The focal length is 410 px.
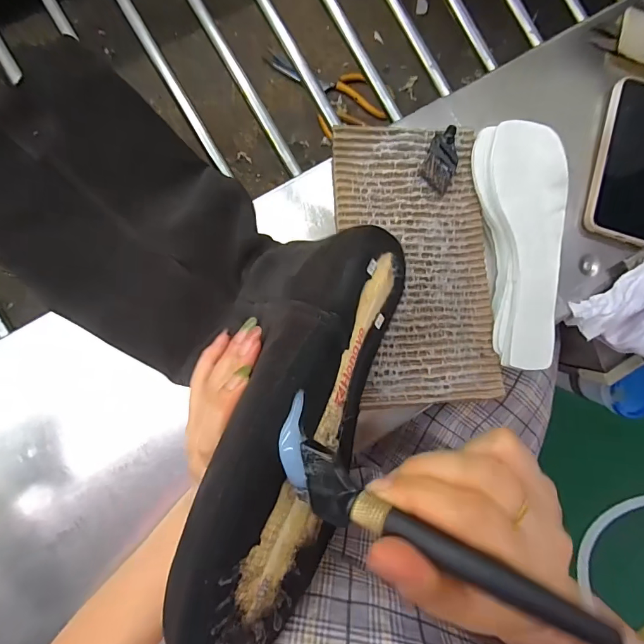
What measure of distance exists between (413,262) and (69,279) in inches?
12.05

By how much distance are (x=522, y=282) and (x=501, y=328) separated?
0.045 metres

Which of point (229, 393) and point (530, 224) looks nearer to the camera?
point (229, 393)

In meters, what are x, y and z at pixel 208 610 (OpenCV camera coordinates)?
(-0.050, 0.128, 0.182)

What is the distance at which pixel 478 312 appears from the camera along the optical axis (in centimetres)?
38.1

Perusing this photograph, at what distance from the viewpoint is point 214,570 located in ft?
0.606

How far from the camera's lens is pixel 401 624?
24.5cm

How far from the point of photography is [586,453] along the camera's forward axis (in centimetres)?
201.1

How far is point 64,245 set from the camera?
36.7cm

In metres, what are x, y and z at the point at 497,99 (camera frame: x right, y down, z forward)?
(0.179, -0.228, 0.418)

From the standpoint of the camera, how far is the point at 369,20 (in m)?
0.636

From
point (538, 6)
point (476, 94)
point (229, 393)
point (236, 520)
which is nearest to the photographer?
point (236, 520)

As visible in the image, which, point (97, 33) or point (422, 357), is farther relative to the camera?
point (97, 33)

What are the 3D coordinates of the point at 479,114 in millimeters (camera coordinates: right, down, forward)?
(155, -205, 404)

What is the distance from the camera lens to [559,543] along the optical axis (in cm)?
17.5

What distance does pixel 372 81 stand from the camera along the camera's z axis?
442mm

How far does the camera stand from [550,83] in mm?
427

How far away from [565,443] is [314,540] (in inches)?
90.55

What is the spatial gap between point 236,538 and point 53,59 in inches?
17.57

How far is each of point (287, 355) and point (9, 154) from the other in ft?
1.158

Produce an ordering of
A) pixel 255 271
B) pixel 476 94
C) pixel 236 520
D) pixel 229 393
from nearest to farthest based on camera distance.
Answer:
pixel 236 520 → pixel 229 393 → pixel 255 271 → pixel 476 94

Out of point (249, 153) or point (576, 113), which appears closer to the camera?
point (576, 113)

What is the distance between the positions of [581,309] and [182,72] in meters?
0.605
